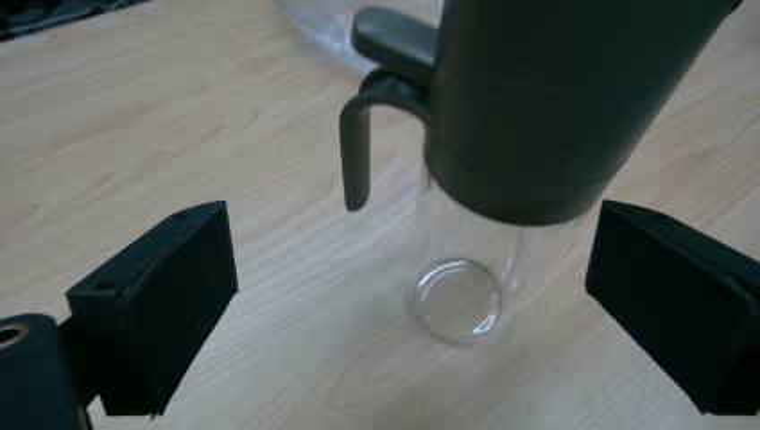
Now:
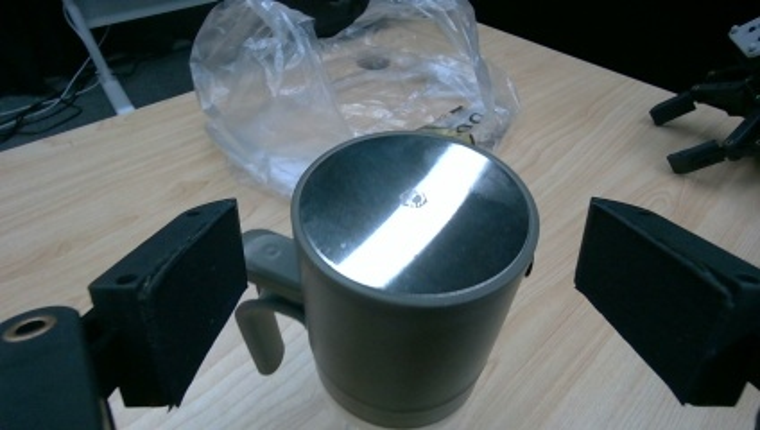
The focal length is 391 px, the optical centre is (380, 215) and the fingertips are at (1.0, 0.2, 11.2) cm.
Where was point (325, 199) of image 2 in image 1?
out of view
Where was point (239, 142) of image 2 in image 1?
[315, 8]
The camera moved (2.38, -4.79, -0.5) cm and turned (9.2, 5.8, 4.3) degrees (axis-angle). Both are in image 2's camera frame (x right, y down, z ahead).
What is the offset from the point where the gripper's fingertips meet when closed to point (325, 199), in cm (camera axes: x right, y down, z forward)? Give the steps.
In image 1: out of view, so can't triangulate
Depth ≈ 9.9 cm
Right of the camera = (x - centre x) * depth / focal length = (325 - 380) * 9.9 / 391 = -1.4 cm
Down from the camera = (y - centre y) * depth / focal length = (199 - 215) * 9.9 / 391 = -0.4 cm
Offset = (right, down, depth) - fingertips = (-1.4, -0.4, 9.9) - (1.0, 0.2, 11.2) = (-2.4, -0.6, -1.3) cm
If I closed now, would that point be between the fingertips? maybe
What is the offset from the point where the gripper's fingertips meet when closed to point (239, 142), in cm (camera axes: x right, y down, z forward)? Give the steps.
In image 1: (315, 8)
Lens distortion: small
With the camera's turn undone = (315, 8) rotated by (-9.2, -5.8, -4.3) degrees = (267, 85)
Shift in y = 85 - 142 = -57 px
Pixels from centre = 85 - 215 = -130 px
Depth = (focal length * move down - pixels from centre * move ahead) / shift = (391 * (-4.79) - (-130) * (-0.5)) / (-57) = (-1872.89 - 65) / (-57) = -1937.89 / (-57) = 34.0 cm
Right of the camera = (x - centre x) * depth / focal length = (239 - 380) * 34.0 / 391 = -12.3 cm
Down from the camera = (y - centre y) * depth / focal length = (142 - 215) * 34.0 / 391 = -6.3 cm
Offset = (right, down, depth) - fingertips = (-12.3, -6.3, 34.0) - (1.0, 0.2, 11.2) = (-13.3, -6.5, 22.8) cm
If I closed now, would that point be between the fingertips? no
